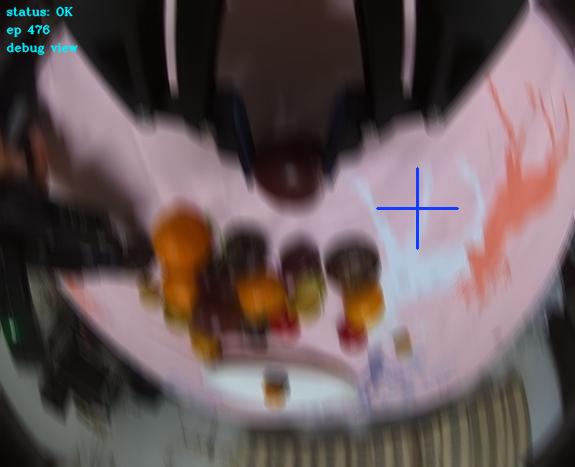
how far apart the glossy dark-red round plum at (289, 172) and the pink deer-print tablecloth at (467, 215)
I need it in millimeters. 149 mm
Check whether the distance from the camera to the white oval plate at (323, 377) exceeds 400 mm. no
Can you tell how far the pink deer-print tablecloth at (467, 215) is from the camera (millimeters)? 136 mm
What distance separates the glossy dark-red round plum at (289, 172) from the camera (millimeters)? 94 mm
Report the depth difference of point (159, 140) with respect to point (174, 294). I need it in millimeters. -36 mm
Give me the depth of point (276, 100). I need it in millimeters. 108 mm
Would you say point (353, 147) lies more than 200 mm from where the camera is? no
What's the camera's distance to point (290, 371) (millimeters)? 219 mm
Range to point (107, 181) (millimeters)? 141 mm
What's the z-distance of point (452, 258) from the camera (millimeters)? 160 mm
